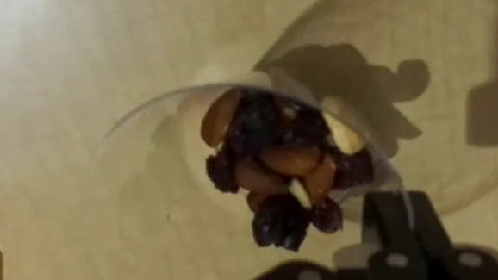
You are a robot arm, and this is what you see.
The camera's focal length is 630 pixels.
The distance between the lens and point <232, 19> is 8 inches.
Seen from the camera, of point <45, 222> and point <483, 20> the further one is point <45, 222>.
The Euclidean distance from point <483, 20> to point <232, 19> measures 3 inches.
